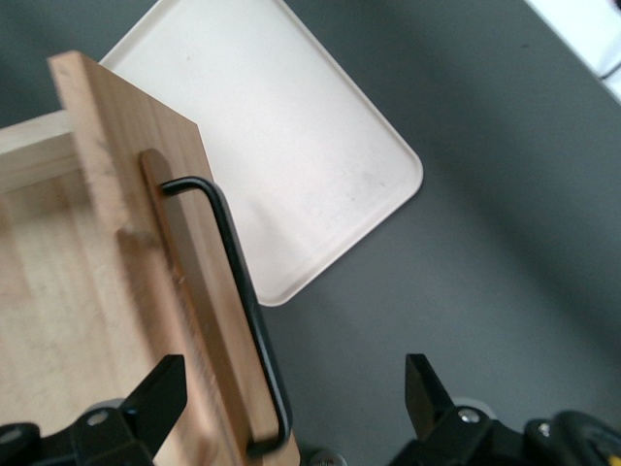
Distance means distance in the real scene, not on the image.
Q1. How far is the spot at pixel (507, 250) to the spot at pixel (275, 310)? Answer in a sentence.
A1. The actual distance between the spot at pixel (507, 250) and the spot at pixel (275, 310) is close to 11.8 inches.

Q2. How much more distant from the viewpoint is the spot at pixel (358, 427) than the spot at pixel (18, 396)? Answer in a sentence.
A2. From the viewpoint, the spot at pixel (358, 427) is farther than the spot at pixel (18, 396) by approximately 8.5 inches.

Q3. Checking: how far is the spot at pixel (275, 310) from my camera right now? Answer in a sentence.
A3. Looking through the camera, the spot at pixel (275, 310) is about 19.3 inches away.

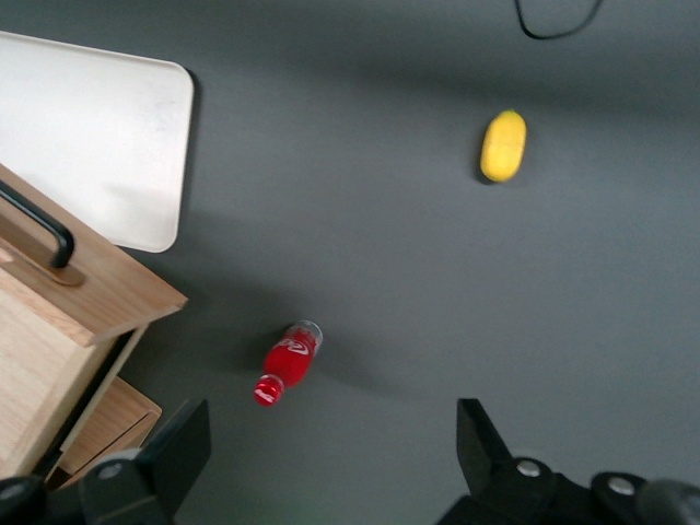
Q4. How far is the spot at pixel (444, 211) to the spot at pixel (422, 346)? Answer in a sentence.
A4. The actual distance between the spot at pixel (444, 211) and the spot at pixel (422, 346) is close to 7.8 inches.

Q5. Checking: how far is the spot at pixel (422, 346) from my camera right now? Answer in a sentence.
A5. Looking through the camera, the spot at pixel (422, 346) is about 24.4 inches away.

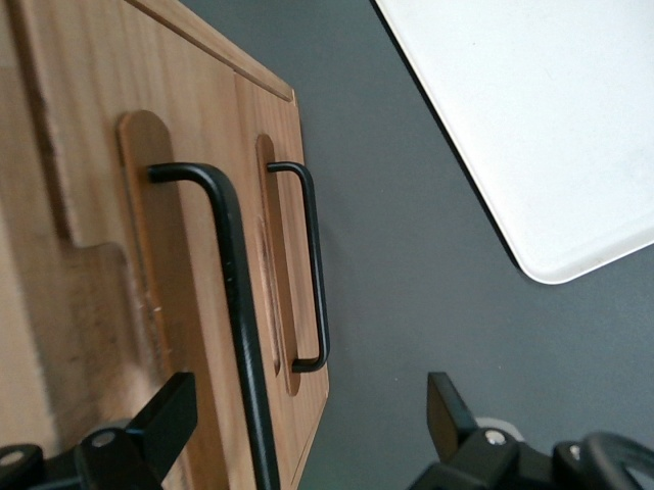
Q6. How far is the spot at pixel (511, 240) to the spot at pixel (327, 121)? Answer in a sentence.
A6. The actual distance between the spot at pixel (511, 240) and the spot at pixel (327, 121) is close to 8.9 inches.

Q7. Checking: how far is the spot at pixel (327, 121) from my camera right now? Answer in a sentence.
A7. Looking through the camera, the spot at pixel (327, 121) is about 16.2 inches away.

